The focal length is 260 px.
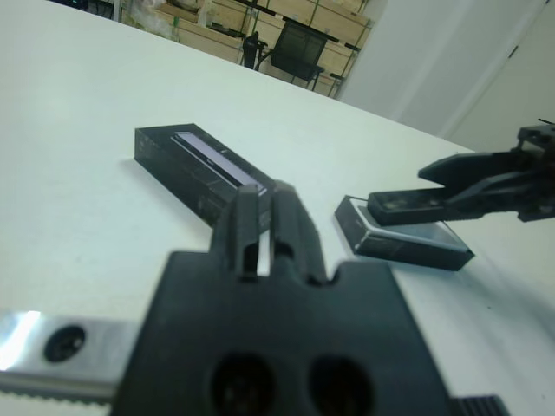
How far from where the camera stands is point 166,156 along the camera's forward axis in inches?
6.78

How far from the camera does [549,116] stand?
6.056 feet

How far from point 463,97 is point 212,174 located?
3351 mm

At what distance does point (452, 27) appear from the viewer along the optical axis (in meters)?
2.270

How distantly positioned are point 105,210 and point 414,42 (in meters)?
3.126

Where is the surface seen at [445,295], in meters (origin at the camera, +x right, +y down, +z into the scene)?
(0.138, 0.066, 0.195)

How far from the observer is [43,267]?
0.115 meters

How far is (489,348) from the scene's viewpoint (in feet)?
0.546

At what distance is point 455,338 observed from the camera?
16.5cm

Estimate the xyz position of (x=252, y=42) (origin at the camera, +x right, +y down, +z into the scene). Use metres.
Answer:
(-0.099, -1.390, 2.125)

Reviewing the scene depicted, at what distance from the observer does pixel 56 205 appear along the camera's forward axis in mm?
144

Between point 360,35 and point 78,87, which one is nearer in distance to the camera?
point 78,87

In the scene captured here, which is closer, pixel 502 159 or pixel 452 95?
pixel 502 159

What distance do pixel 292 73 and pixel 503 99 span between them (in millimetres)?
1935

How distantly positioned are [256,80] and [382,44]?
2573 mm

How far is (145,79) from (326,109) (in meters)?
0.360

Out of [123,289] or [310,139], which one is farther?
[310,139]

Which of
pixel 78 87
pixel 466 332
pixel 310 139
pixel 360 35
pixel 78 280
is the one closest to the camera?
pixel 78 280

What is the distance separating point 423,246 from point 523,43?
333.6 centimetres

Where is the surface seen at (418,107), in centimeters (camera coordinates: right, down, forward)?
(161.5, -107.9, 267.6)

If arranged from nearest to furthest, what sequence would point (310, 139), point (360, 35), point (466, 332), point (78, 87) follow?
point (466, 332)
point (78, 87)
point (310, 139)
point (360, 35)

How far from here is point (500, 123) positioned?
2236mm

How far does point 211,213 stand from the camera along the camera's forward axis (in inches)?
6.48
